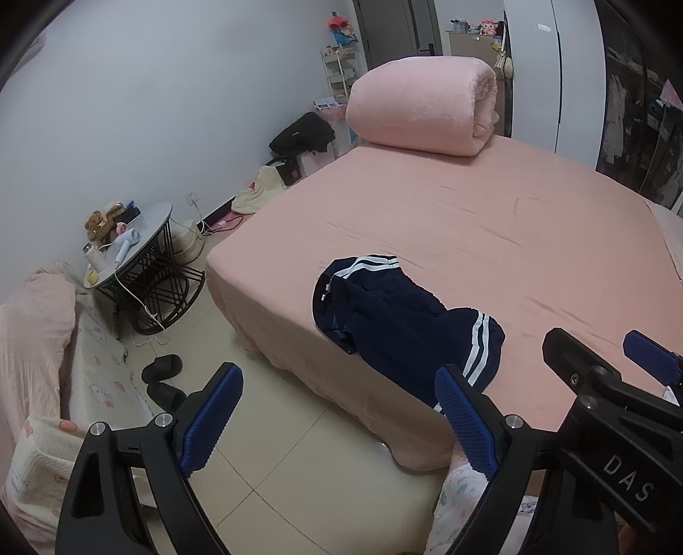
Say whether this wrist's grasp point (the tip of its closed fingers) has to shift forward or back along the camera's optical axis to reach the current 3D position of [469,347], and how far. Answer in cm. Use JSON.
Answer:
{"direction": "forward", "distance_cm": 21.1}

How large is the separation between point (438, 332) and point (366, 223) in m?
0.314

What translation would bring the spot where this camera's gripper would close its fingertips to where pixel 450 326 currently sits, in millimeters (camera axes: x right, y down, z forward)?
(167, 16, 235)

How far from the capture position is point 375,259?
48.5 centimetres

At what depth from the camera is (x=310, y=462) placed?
0.659 m

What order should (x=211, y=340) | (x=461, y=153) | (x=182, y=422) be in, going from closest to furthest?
(x=182, y=422), (x=461, y=153), (x=211, y=340)

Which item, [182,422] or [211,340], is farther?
[211,340]

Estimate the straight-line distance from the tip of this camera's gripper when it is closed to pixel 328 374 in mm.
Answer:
429

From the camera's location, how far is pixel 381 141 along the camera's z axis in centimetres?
87.3

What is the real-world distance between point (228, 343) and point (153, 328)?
501mm

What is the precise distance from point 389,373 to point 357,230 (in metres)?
0.326

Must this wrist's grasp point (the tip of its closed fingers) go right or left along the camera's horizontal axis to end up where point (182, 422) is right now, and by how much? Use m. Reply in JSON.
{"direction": "left", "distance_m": 0.050}

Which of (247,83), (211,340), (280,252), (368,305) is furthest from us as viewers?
(247,83)

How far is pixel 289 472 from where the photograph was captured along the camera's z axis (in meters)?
0.645

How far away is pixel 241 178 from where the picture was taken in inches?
64.92

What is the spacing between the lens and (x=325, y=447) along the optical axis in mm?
687

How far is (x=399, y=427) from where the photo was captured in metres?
0.487

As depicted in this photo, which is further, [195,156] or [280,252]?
[195,156]

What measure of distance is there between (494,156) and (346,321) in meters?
0.862

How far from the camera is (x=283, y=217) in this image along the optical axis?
0.671 metres

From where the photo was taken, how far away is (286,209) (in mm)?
700

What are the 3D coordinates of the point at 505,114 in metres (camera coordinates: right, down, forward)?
(1.204, -1.281, 1.277)

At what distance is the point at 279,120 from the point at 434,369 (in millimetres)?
1994

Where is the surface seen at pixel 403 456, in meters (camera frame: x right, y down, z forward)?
(0.162, 0.406, 0.548)

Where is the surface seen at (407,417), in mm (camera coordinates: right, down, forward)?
(129, 235, 444)

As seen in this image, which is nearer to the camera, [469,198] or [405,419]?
[405,419]

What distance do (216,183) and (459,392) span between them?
72.15 inches
